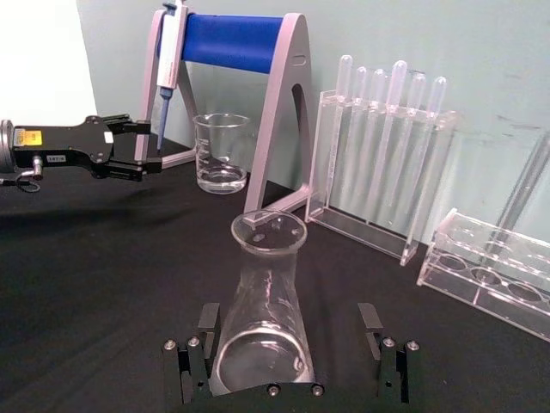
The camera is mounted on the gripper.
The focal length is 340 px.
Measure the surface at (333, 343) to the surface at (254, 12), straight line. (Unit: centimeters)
50.0 cm
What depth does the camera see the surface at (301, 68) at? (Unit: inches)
16.9 in
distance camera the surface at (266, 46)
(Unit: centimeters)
42.7 cm
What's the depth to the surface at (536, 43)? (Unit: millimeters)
328 mm
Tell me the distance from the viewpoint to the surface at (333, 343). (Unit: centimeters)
31.3 cm
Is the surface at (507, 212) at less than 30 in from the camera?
yes
